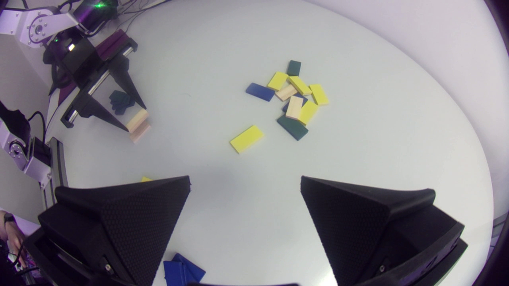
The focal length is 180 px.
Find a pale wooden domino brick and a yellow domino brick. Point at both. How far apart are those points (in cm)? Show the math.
Pale wooden domino brick: at (296, 100), depth ≈ 26.0 cm
Yellow domino brick: at (249, 136), depth ≈ 24.1 cm
Difference across the image ≈ 8.6 cm
Depth difference = 26.0 - 24.1 = 1.9 cm
Total distance = √(difference across the image² + depth difference²) = √(8.6² + 1.9²) = 8.8 cm
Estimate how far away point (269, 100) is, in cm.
27.1
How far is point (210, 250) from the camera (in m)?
0.176
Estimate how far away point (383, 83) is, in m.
0.289
